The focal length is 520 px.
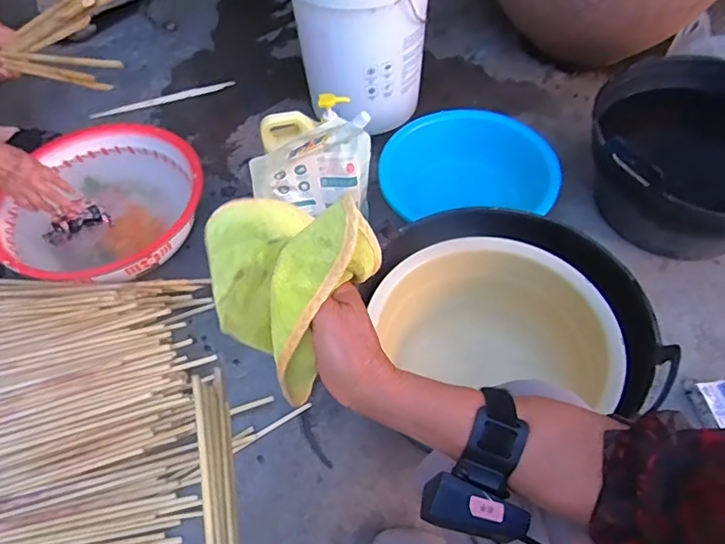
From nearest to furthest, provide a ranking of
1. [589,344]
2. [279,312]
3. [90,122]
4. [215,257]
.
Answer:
[279,312]
[215,257]
[589,344]
[90,122]

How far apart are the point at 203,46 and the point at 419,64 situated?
1.923ft

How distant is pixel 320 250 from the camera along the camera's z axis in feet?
1.167

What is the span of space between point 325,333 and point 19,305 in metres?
0.778

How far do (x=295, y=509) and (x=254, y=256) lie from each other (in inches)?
19.46

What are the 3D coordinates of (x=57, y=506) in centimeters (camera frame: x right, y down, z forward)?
(-43.7, 33.6, 72.6)

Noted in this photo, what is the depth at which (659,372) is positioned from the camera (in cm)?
63.3

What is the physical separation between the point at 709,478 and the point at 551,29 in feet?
3.417

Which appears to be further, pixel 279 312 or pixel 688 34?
pixel 688 34

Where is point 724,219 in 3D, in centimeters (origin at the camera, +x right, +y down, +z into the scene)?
(53.8, -7.4, 78.4)

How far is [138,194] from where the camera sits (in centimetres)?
107.2

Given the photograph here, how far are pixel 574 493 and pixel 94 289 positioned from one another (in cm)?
83.8

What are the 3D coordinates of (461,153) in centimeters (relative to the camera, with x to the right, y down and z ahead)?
(19.3, -22.7, 105.2)

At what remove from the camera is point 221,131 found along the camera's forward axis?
1320 millimetres

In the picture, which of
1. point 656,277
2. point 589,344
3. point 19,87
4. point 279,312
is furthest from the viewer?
point 19,87

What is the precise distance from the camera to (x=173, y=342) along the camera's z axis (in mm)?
828

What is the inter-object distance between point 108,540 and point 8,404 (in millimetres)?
251

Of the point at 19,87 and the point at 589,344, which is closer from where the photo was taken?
the point at 589,344

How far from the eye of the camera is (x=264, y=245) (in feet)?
1.276

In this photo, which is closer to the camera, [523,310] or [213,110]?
[523,310]

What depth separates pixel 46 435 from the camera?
0.753 metres

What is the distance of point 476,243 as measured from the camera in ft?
2.756

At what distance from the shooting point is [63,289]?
90.9 centimetres
